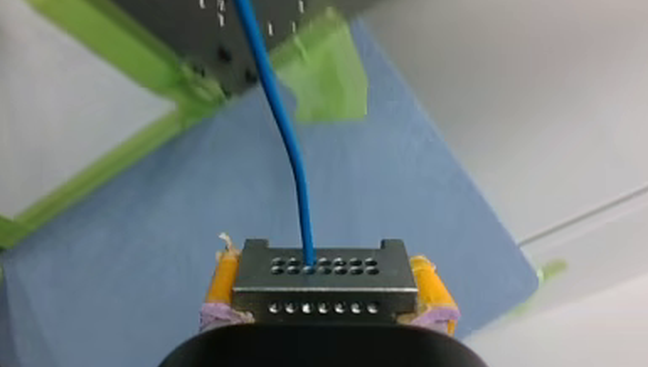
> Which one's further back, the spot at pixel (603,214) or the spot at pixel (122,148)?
The spot at pixel (603,214).
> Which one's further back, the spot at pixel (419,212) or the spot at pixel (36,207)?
The spot at pixel (419,212).
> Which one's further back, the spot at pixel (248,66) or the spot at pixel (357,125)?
The spot at pixel (357,125).
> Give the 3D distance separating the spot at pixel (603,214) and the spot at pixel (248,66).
Roughly 52.6 cm.
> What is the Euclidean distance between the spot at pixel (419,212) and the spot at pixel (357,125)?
Roughly 15.9 cm.
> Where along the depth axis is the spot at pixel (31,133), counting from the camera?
Roughly 43.4 cm.
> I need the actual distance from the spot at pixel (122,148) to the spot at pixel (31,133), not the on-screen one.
Roughly 7.4 cm.
